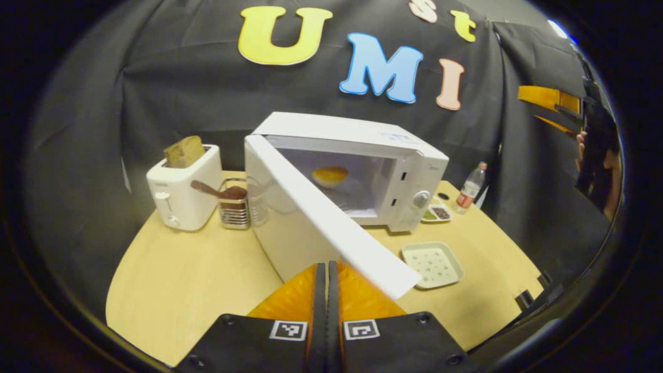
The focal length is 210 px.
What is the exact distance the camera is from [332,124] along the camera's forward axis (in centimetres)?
49.5

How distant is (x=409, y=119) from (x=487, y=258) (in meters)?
0.727

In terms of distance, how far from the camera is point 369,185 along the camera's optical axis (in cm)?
59.7

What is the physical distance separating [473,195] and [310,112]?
70.9 centimetres

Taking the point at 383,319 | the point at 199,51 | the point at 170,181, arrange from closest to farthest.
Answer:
1. the point at 383,319
2. the point at 170,181
3. the point at 199,51

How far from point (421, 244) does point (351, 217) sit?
21.3 cm

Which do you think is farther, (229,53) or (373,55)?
(373,55)

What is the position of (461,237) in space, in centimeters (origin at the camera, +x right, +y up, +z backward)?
(42.8, -19.4, -54.4)

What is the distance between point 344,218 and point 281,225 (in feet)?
0.354

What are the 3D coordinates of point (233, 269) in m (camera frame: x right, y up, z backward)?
(-0.210, -0.208, -0.365)

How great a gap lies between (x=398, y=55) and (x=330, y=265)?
35.46 inches

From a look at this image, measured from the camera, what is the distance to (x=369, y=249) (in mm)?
145

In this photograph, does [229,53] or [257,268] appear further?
[229,53]

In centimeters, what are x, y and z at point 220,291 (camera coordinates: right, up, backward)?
(-21.9, -24.2, -30.6)

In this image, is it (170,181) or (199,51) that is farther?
(199,51)

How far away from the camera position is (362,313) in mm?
81

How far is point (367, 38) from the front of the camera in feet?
1.908

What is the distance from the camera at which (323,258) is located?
16.6 cm

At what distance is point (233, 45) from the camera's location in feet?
1.569

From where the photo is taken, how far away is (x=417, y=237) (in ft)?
1.743

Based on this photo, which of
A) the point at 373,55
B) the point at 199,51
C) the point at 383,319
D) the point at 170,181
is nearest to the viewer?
the point at 383,319

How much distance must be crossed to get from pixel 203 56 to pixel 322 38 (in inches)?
17.50

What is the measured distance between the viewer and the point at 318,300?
0.093 meters
